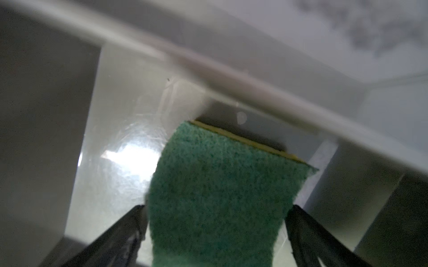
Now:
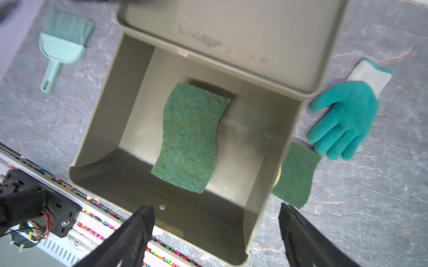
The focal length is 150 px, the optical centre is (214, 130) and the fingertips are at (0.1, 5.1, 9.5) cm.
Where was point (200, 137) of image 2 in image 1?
[243, 253]
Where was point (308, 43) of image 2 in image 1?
out of view
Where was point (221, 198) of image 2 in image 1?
out of view
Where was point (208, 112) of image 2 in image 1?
[263, 201]
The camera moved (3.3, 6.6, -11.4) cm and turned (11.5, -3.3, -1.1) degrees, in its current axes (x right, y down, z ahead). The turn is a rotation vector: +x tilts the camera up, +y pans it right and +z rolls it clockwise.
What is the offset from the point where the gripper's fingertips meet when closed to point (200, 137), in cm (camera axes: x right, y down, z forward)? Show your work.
In image 1: (243, 253)
Lens distortion: small
With the camera's turn undone = (243, 253) rotated by (-11.5, 3.3, 1.1) degrees = (257, 318)
Disparity in y = 318 − 137 = 181 px
Pixels from centre = 318 − 130 = 188 px
Depth = (focal length × move down − pixels from centre × move ahead) / disparity = (150 × 6.6 − 188 × (-11.4)) / 181 = (990 − (-2143.2)) / 181 = 3133.2 / 181 = 17.3 cm
Right of the camera = (x − centre x) × depth / focal length = (200 − 214) × 17.3 / 150 = -1.6 cm
Down from the camera = (y − centre y) × depth / focal length = (137 − 130) × 17.3 / 150 = 0.8 cm
From the fingertips = (right, down, depth) − fingertips = (-1.6, 0.8, 17.3) − (0.1, 5.1, 9.5) = (-1.7, -4.3, 7.8) cm
Would the fingertips close on that exact spot? no
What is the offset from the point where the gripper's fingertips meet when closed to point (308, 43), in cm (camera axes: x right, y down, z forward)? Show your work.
In image 1: out of view, so can't triangulate
Depth ≈ 13.6 cm
Right of the camera ≈ 8.5 cm
Down from the camera ≈ -7.4 cm
From the fingertips = (right, down, depth) − fingertips = (8.5, -7.4, 13.6) − (0.1, 5.1, 9.5) = (8.4, -12.5, 4.1) cm
Would the fingertips close on that exact spot? no
